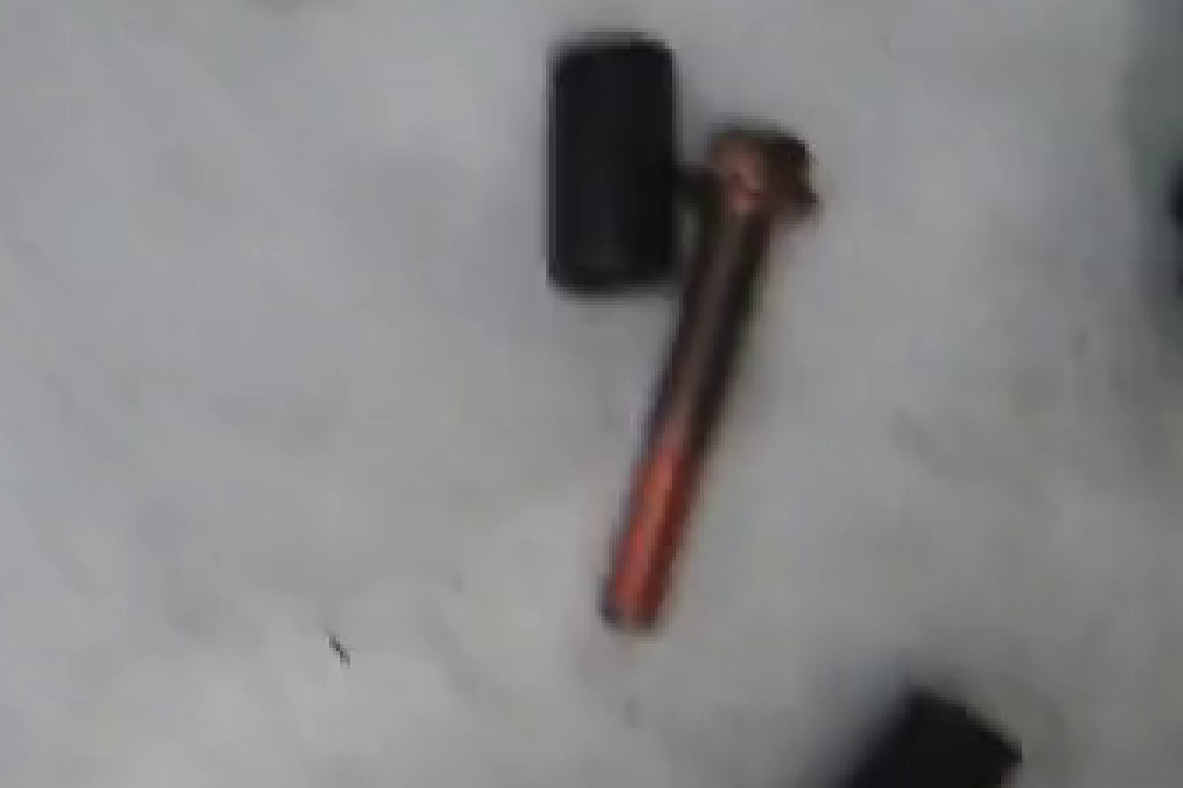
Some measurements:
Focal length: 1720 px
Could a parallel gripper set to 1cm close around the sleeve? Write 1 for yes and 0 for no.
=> 0
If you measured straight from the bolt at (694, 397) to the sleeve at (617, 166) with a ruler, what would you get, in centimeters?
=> 3.8cm or so.
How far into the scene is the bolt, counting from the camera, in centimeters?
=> 26.9cm, roughly.
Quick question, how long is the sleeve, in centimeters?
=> It's 3.9cm long.
